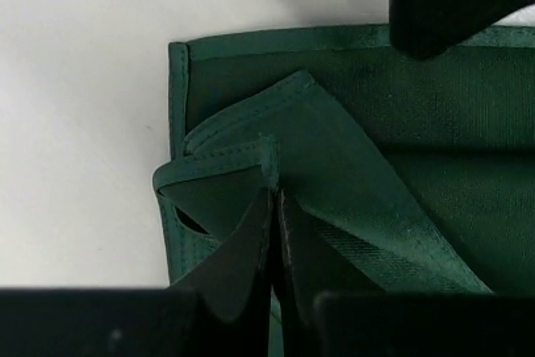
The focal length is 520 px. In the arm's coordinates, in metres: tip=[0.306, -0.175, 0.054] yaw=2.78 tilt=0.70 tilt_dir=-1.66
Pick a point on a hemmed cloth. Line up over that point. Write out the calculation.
Hemmed cloth: at (519, 166)
Going straight down, the gripper lands at: (287, 186)
Error right in the picture ≈ 0.073 m
Error up in the picture ≈ 0.007 m
Picture right, in the arm's axes = (cos(yaw), sin(yaw)) = (cos(2.78), sin(2.78)) = (-0.935, 0.354)
Picture up, in the arm's axes = (-sin(yaw), cos(yaw)) = (-0.354, -0.935)
Move = error right × picture right + error up × picture up = 0.073 × (-0.935, 0.354) + 0.007 × (-0.354, -0.935) = (-0.071, 0.019) m
Goal = tip + move = (0.306, -0.175) + (-0.071, 0.019) = (0.235, -0.156) m
Distance to move = √((-0.071)² + 0.019²) = 0.073 m
Lined up before moving (within 0.02 m)? 0.073 ≥ 0.02, so no
